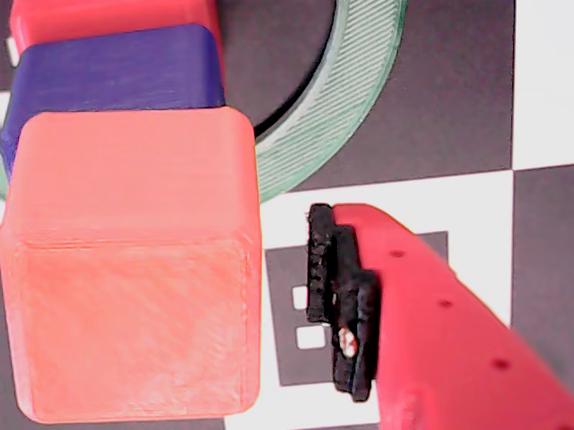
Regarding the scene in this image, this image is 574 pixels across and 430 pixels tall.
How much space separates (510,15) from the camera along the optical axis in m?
0.096

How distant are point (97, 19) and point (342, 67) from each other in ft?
0.128

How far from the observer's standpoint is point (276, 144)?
102mm

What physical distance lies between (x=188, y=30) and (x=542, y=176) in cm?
7.0

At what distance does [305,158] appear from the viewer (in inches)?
4.08

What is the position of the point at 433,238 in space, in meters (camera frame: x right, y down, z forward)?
(0.024, 0.005, 0.114)

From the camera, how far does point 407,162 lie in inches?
4.19

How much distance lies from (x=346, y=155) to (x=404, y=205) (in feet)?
0.050

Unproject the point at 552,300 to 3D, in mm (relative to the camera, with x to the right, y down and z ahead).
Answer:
(52, 19, 123)

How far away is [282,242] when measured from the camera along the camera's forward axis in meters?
0.111

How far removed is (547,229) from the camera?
0.115m

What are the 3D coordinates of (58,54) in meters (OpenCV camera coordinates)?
(-0.037, -0.023, 0.084)

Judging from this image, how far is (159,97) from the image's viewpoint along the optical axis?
0.083m

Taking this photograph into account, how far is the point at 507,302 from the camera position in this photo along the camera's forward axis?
0.399 ft

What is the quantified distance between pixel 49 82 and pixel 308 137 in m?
0.043

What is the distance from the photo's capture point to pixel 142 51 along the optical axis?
0.085 metres

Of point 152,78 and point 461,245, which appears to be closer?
point 152,78

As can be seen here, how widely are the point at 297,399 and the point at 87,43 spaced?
0.280 ft

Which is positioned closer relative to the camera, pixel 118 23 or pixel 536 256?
pixel 118 23
